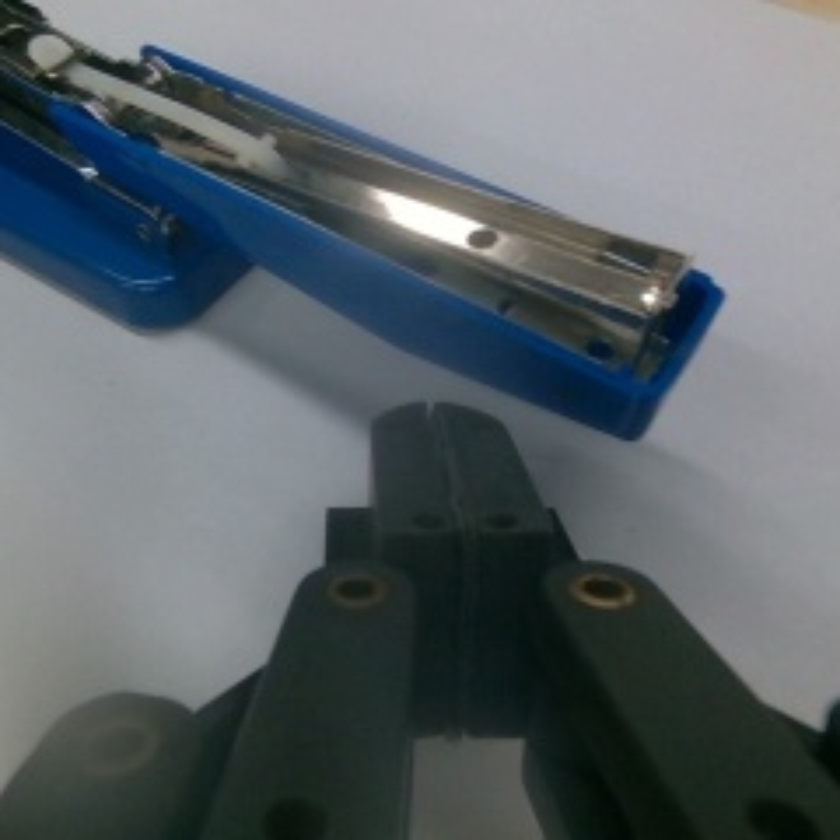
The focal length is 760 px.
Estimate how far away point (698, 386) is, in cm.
13.8
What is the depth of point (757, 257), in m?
0.155
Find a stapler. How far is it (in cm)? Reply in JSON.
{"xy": [148, 180], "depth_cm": 13.2}
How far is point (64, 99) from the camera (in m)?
0.137
